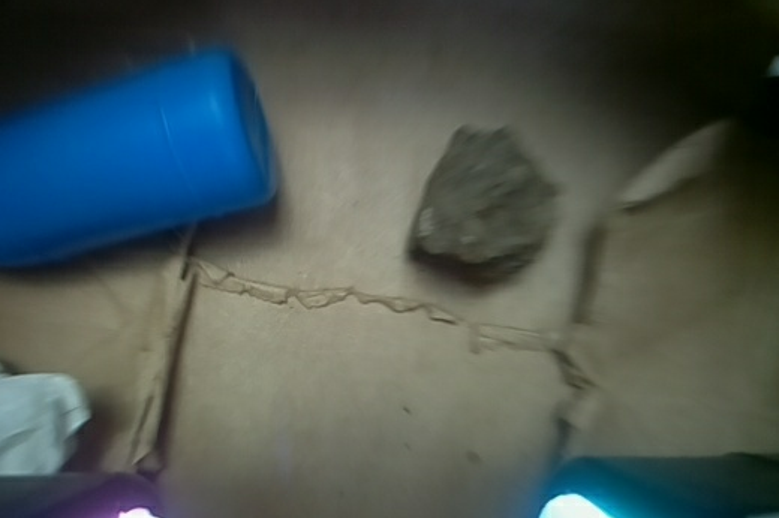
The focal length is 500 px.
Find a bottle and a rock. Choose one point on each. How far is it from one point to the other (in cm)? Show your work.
Bottle: pixel (165, 147), depth ~ 9.4 cm
Rock: pixel (484, 220), depth ~ 11.2 cm
Gap across the image ~ 6.7 cm
Depth gap = 11.2 - 9.4 = 1.8 cm
Total distance = sqrt(gap across the image**2 + depth gap**2) = sqrt(6.7**2 + 1.8**2) = 6.9 cm
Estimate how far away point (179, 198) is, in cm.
10.0
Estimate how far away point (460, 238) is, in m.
0.113
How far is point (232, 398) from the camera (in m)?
0.129
